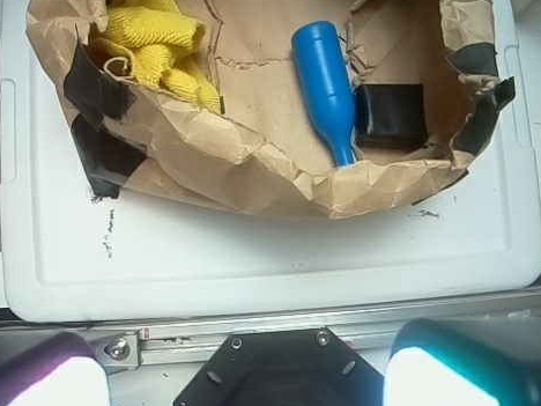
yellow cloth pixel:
x=154, y=36
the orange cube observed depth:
Not in frame
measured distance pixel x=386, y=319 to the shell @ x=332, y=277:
Not found
